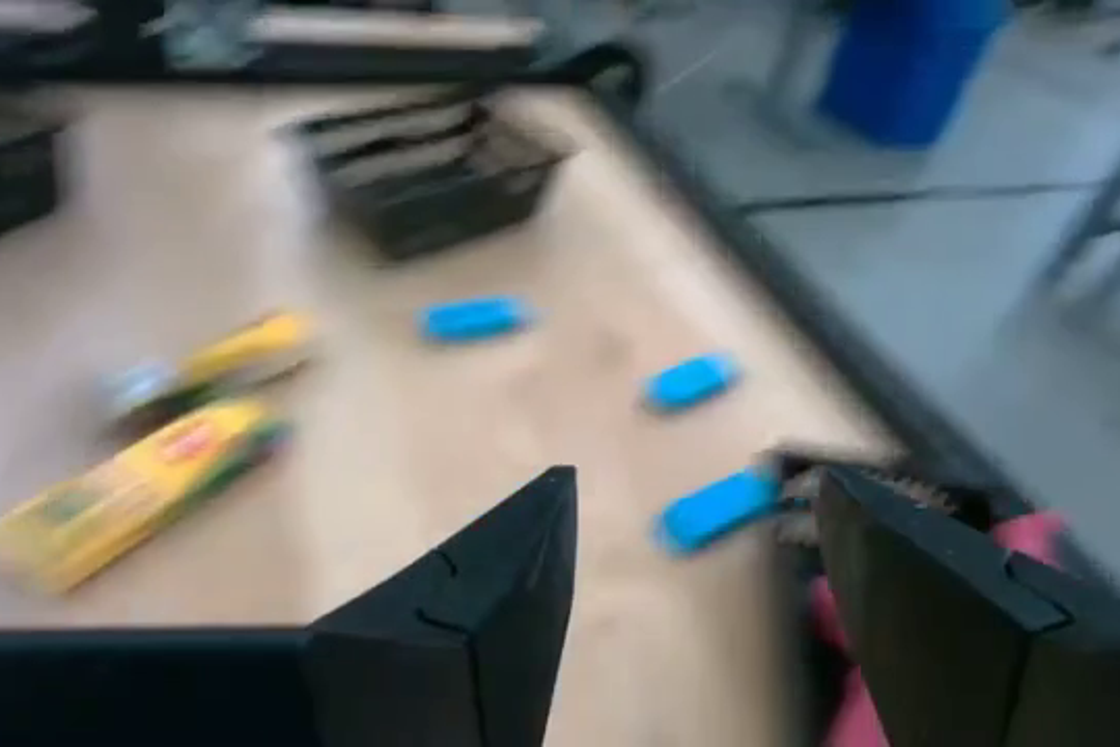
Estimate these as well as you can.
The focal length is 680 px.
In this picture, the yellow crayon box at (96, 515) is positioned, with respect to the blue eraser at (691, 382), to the left.
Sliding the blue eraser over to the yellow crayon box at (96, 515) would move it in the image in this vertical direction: down.
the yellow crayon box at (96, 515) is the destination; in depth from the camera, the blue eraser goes closer
